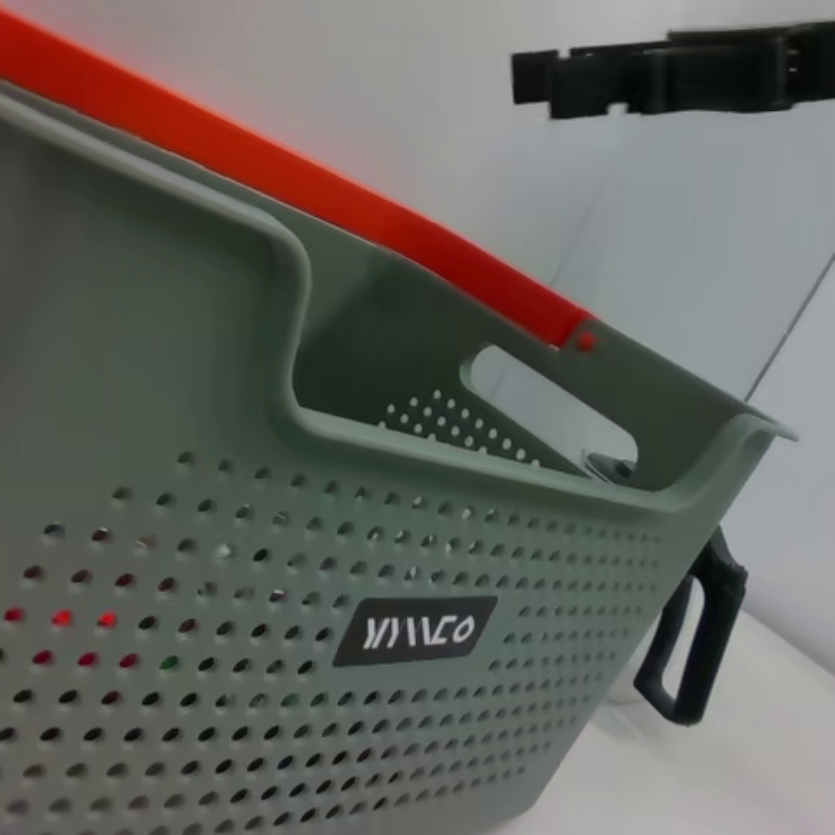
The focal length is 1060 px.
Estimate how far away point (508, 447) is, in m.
0.514
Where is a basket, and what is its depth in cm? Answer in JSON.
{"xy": [211, 595], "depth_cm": 24.5}
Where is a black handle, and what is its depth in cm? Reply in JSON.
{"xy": [717, 573], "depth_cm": 56.1}
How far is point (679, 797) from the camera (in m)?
0.541
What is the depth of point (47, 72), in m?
0.410
